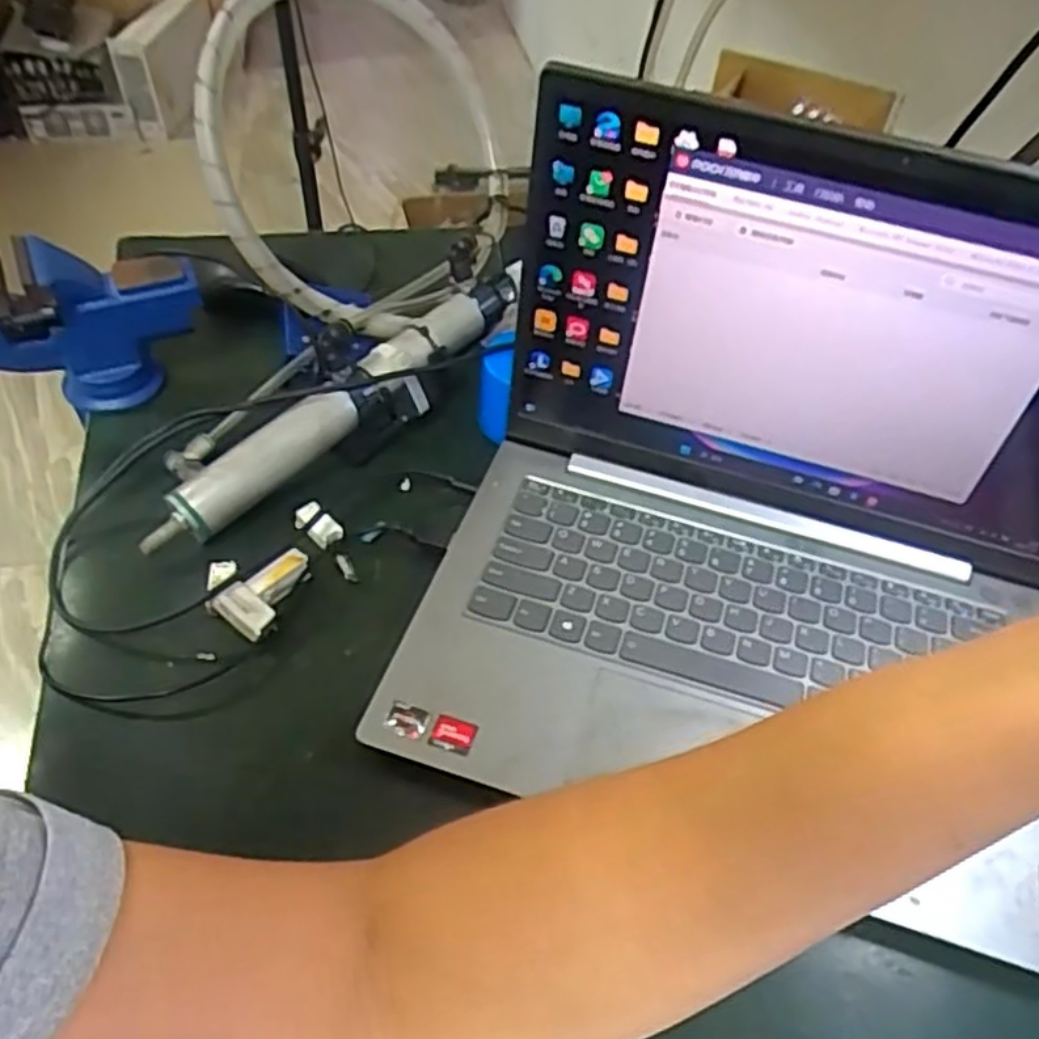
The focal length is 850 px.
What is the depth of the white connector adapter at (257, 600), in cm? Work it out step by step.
Opposite edges: (295, 547), (230, 626)
Real size ≈ 5.3 cm
Size in pixels = √((295 - 230)² + (626 - 547)²) = 102 px
Distance = focal length · real size / size in pixels = 850 · 5.3 / 102 = 44.2 cm
